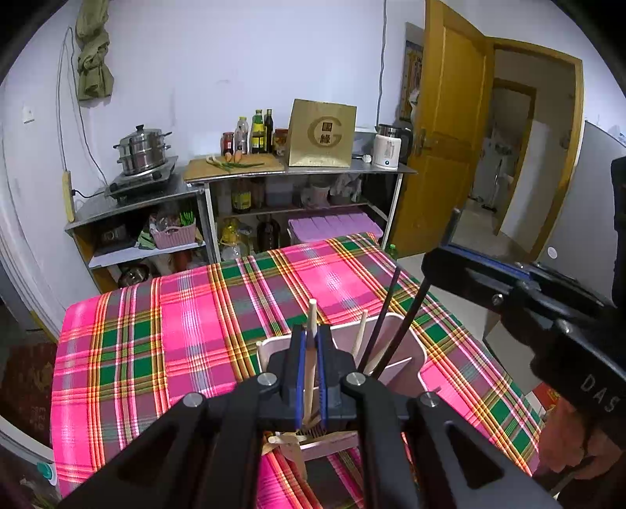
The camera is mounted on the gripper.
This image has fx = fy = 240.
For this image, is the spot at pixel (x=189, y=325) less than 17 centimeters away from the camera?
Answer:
no
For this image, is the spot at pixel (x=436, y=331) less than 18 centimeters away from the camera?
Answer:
no
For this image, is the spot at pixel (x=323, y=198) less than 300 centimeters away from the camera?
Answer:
yes
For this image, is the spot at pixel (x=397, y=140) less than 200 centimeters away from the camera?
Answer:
yes
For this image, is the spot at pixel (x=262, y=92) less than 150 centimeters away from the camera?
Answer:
yes
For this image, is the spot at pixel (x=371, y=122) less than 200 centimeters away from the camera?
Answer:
yes
